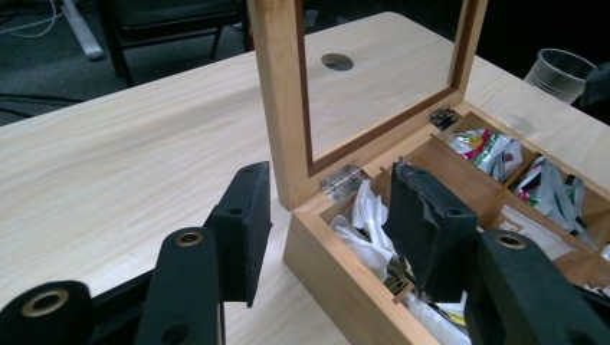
the lid hinge at <341, 183>/the cup at <568, 65> closer to camera	The lid hinge
real distance the cup at <568, 65> to the lid hinge at <341, 183>	14 in
